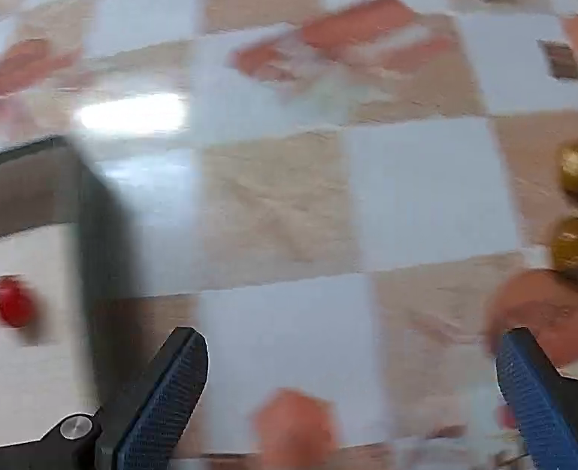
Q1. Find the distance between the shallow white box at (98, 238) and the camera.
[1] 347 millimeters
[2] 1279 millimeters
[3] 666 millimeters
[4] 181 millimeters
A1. 4

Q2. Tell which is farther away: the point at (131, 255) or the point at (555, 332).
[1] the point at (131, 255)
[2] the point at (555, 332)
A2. 1

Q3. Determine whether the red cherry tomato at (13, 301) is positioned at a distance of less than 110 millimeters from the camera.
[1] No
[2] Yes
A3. 1

